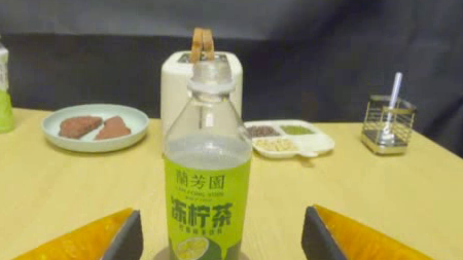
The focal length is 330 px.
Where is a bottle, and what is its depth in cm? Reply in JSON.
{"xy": [207, 142], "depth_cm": 20.8}
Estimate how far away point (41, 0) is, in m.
0.686
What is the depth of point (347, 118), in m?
0.850
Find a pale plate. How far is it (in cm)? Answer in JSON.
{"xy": [83, 145], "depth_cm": 47.8}
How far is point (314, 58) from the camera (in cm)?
81.0
